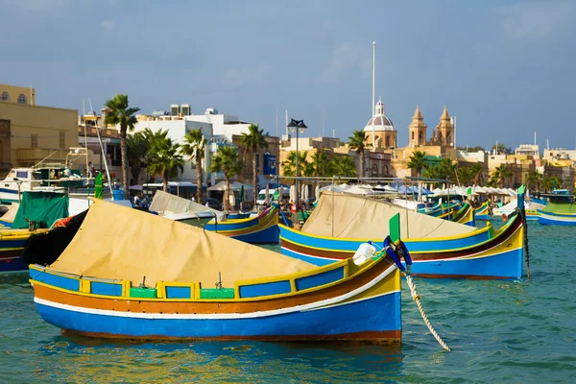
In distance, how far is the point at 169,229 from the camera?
1783 centimetres

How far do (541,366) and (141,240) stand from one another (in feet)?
29.3

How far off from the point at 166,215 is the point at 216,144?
130 feet

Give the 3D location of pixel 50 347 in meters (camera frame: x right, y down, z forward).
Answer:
(-5.12, 3.34, 16.98)

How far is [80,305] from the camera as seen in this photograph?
16.7 metres

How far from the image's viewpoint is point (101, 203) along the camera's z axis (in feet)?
60.7

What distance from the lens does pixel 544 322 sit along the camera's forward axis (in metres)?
19.9

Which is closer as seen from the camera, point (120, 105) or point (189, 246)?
point (189, 246)

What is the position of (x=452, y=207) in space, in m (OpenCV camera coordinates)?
(11.75, 1.13, 56.31)

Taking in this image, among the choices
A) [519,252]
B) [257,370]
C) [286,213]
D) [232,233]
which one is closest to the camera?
[257,370]

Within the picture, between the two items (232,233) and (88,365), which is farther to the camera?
(232,233)

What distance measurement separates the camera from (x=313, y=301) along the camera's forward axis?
15586 millimetres

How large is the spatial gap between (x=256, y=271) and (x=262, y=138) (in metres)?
58.0

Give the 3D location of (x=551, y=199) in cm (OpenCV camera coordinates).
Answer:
(2487, 68, 7444)

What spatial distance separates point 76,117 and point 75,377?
54.3 m

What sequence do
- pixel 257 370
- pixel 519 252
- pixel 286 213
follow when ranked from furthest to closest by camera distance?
pixel 286 213
pixel 519 252
pixel 257 370

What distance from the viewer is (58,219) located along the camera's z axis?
31.0m

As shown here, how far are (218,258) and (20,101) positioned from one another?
218 feet

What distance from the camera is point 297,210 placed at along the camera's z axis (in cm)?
4969

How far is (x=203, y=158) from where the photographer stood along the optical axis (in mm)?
78250

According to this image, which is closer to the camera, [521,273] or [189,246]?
[189,246]

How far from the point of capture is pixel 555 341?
57.8 feet

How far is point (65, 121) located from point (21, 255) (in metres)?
40.2
